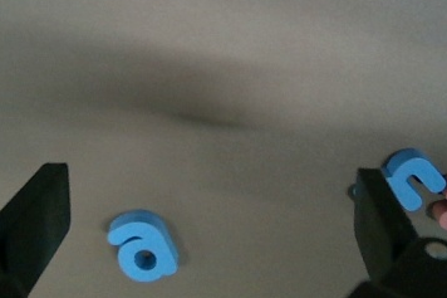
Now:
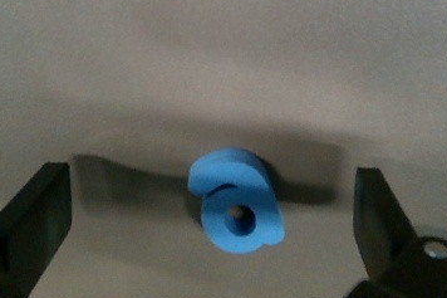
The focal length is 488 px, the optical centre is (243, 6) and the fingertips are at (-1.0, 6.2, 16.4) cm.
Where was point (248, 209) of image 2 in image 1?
[151, 253]
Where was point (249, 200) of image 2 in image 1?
[152, 247]
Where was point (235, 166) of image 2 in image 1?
[142, 225]
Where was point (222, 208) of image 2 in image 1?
[133, 252]
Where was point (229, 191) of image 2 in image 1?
[138, 241]
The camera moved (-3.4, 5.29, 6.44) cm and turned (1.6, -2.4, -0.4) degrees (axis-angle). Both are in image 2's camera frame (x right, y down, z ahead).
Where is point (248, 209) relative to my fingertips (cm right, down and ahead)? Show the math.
Same point in image 1: (151, 253)
Lens distortion: small
Without the rotation = (151, 253) rotated by (-1.6, 2.4, 0.4) degrees = (169, 268)
Shift in x = 169 - 248 = -79 px
Pixels from centre = 169 - 243 = -74 px
Depth = (focal length * move right - pixels from centre * move ahead) / shift = (488 * (-3.4) - (-74) * 6.44) / (-79) = (-1659.2 - (-476.56)) / (-79) = -1182.64 / (-79) = 15.0 cm
Right of the camera = (x - centre x) * depth / focal length = (248 - 243) * 15.0 / 488 = 0.2 cm
Down from the camera = (y - centre y) * depth / focal length = (209 - 6) * 15.0 / 488 = 6.2 cm
Offset = (right, down, depth) - fingertips = (0.2, 6.2, 15.0) - (-1.0, 6.2, 16.4) = (1.2, 0.0, -1.4) cm
Between the fingers? yes
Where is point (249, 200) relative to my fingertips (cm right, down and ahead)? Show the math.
Same point in image 1: (152, 247)
Lens distortion: small
Without the rotation = (152, 247) rotated by (-1.6, 2.4, 0.4) degrees = (170, 262)
Shift in x = 170 - 249 = -79 px
Pixels from centre = 170 - 243 = -73 px
Depth = (focal length * move right - pixels from centre * move ahead) / shift = (488 * (-3.4) - (-73) * 6.44) / (-79) = (-1659.2 - (-470.12)) / (-79) = -1189.08 / (-79) = 15.1 cm
Right of the camera = (x - centre x) * depth / focal length = (249 - 243) * 15.1 / 488 = 0.2 cm
Down from the camera = (y - centre y) * depth / focal length = (200 - 6) * 15.1 / 488 = 6.0 cm
Offset = (right, down, depth) - fingertips = (0.2, 6.0, 15.1) - (-1.0, 6.2, 16.4) = (1.2, -0.2, -1.3) cm
Between the fingers? yes
